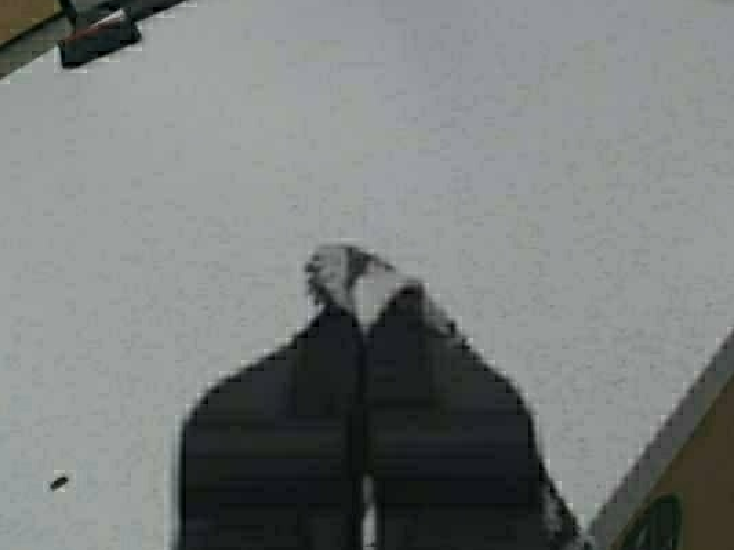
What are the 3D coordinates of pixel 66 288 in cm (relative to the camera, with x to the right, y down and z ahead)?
(-21.1, 1.0, 63.3)

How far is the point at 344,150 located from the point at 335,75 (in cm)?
13.8

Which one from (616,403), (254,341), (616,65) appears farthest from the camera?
(616,65)

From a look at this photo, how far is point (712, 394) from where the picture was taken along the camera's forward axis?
43.7 cm

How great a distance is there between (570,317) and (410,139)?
0.792ft

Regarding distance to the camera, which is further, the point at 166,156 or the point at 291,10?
the point at 291,10

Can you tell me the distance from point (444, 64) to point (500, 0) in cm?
11.8

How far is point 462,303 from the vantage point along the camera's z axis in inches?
19.74

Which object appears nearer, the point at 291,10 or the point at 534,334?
the point at 534,334

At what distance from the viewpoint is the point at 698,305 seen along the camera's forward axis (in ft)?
1.474

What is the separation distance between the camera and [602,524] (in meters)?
0.378

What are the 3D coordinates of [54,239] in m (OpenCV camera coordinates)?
(-0.242, -0.028, 0.694)

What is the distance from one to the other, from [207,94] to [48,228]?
0.203 metres

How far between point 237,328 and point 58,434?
11.8cm

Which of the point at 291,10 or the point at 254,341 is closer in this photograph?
the point at 254,341

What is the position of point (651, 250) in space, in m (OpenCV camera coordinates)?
(0.160, -0.014, 0.492)

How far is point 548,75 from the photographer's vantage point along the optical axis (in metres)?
0.680

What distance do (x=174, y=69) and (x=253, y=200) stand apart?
0.308m

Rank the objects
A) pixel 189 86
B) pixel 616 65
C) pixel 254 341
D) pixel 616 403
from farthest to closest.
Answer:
pixel 189 86, pixel 616 65, pixel 254 341, pixel 616 403

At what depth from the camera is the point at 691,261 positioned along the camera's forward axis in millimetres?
475

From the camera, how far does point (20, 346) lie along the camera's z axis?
0.593 metres

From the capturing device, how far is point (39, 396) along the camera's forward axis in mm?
545

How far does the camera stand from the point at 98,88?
916 mm
